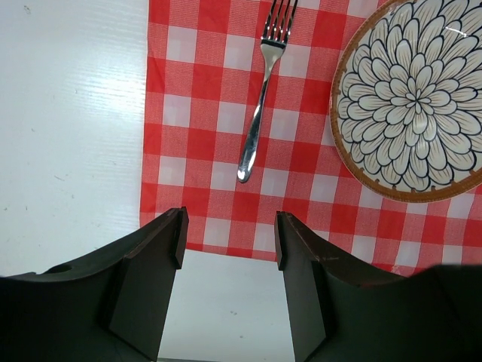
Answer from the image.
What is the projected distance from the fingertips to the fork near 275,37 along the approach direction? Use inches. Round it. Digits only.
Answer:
8
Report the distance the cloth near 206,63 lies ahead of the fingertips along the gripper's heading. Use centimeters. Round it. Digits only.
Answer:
20
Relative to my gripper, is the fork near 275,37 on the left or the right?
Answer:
right
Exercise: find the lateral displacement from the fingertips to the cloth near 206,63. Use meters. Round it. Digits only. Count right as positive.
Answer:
-0.03
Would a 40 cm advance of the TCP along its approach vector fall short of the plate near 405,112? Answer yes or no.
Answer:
no
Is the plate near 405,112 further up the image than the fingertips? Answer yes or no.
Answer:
yes
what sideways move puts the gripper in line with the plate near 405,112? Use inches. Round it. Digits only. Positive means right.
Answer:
7
